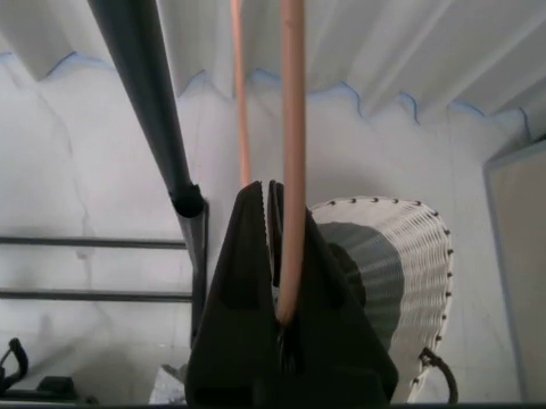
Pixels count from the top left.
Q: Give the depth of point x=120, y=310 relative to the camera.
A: 949 millimetres
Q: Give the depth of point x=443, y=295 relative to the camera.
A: 652 millimetres
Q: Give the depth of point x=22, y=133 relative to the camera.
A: 1008 millimetres
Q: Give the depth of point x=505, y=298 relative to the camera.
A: 1163 millimetres
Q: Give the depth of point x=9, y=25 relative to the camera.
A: 858 millimetres
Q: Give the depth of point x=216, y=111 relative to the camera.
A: 1131 millimetres
